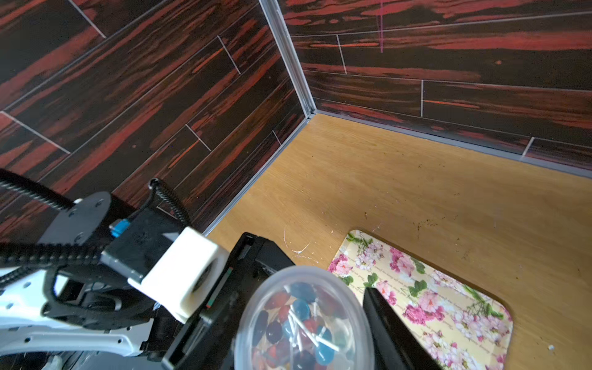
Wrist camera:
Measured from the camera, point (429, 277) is 39 cm away.
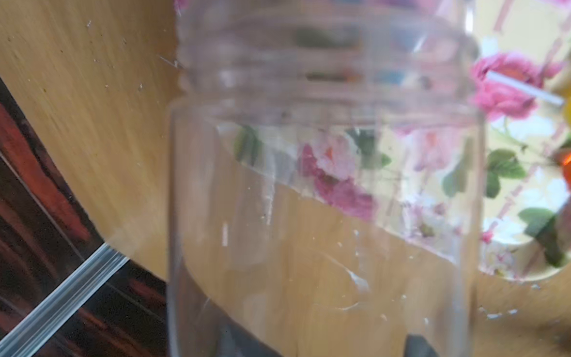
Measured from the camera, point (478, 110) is 13 cm away.
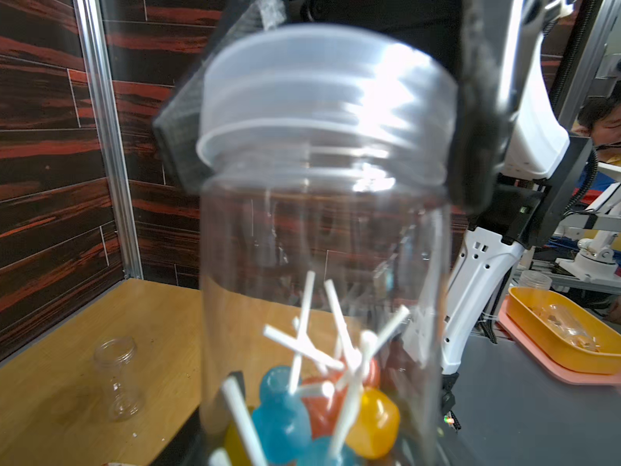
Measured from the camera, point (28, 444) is 37 cm away.
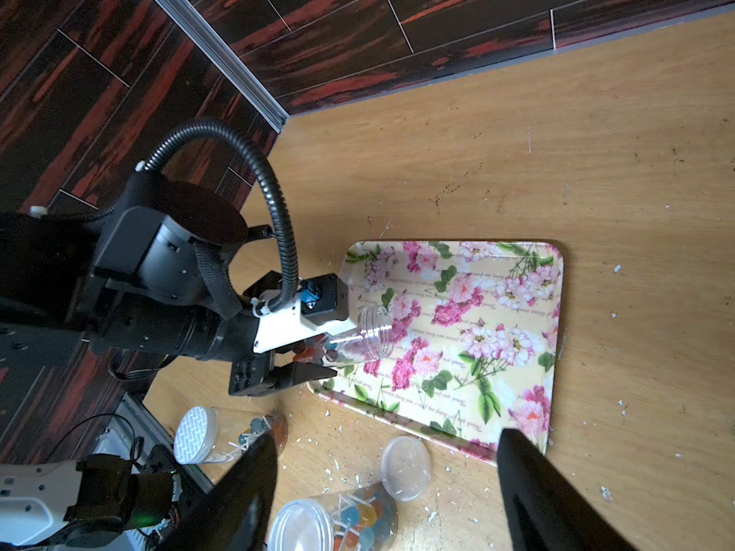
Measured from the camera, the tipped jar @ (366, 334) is 28 cm away.
